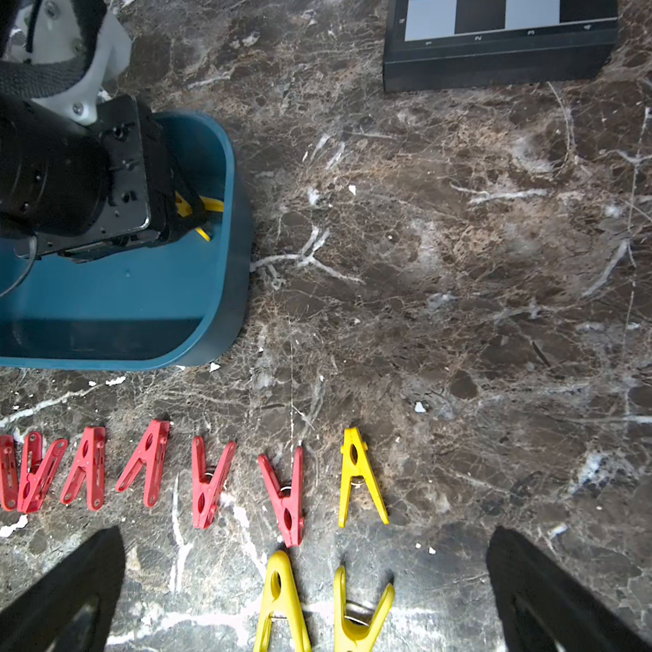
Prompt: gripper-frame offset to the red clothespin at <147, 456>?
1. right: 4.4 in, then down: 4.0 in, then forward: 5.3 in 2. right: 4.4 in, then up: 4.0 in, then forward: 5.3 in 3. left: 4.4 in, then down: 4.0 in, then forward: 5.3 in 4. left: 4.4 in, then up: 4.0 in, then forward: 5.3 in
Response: 3.

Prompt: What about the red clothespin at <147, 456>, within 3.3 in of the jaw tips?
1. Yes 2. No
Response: 2.

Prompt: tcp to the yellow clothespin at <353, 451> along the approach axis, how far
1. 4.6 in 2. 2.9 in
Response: 1.

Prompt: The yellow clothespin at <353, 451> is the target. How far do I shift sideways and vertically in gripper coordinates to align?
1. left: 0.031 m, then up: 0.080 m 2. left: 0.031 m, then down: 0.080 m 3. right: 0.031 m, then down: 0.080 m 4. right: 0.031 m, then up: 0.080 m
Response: 3.

